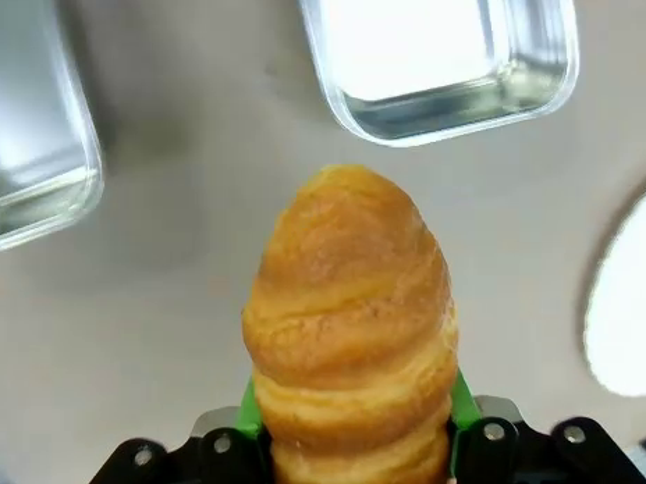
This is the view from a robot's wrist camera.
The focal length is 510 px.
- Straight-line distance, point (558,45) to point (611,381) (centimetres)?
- Around 29.3 cm.
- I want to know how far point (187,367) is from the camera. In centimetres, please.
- Around 32.1 cm.
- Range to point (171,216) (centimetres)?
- Around 28.1 cm.
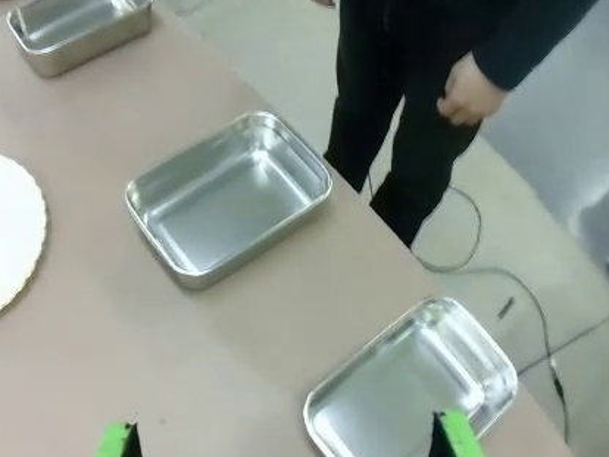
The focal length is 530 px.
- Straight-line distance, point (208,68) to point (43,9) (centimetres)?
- Around 26.3 cm.
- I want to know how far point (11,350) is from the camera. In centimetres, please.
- Around 45.0 cm.
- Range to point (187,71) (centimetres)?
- Around 64.8 cm.
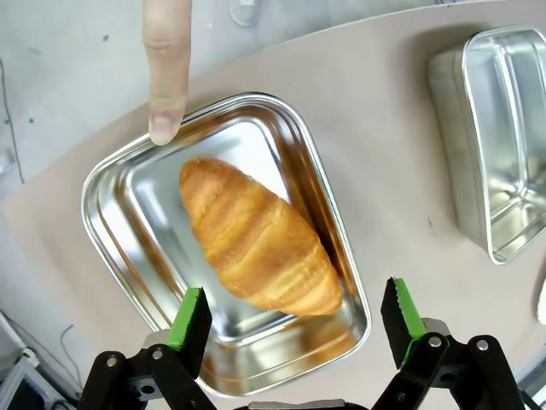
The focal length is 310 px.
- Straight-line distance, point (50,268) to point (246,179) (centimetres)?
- Around 17.9 cm.
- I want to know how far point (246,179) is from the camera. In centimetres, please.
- Around 16.8 cm.
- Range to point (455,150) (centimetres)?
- Around 20.3 cm.
